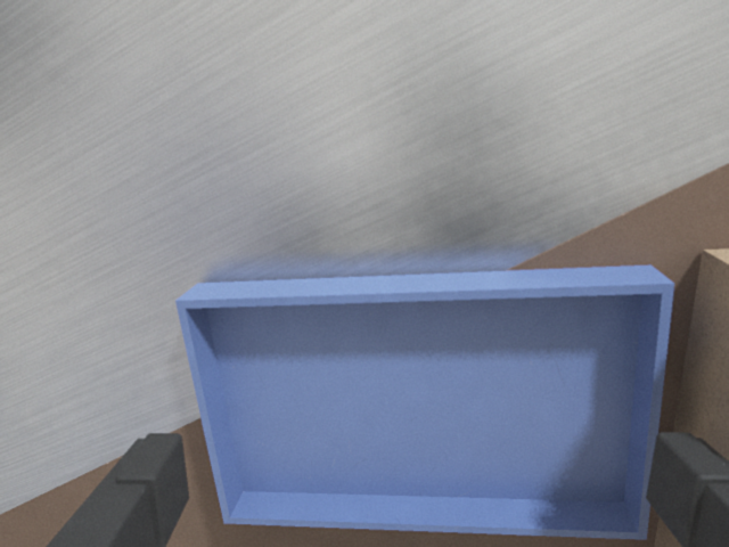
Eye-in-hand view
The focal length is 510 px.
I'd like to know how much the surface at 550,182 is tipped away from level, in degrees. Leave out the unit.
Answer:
0
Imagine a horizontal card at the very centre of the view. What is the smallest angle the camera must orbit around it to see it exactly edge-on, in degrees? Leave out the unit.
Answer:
70
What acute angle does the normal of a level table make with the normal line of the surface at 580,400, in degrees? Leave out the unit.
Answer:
0
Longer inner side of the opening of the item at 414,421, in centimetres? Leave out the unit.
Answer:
11.1
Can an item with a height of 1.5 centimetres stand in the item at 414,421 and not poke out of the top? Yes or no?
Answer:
no
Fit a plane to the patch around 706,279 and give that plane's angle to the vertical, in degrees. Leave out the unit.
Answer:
0
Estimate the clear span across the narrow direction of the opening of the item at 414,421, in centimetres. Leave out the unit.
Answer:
6.6
